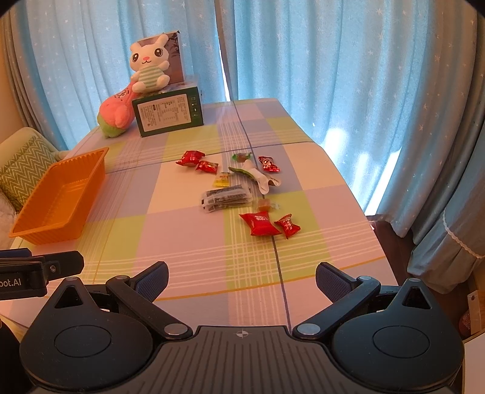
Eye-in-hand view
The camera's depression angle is 42°.
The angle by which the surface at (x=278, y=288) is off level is 0°.
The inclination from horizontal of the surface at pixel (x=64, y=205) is 1°.
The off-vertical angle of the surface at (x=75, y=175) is 16°.
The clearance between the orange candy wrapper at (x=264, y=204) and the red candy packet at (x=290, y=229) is 34 mm.
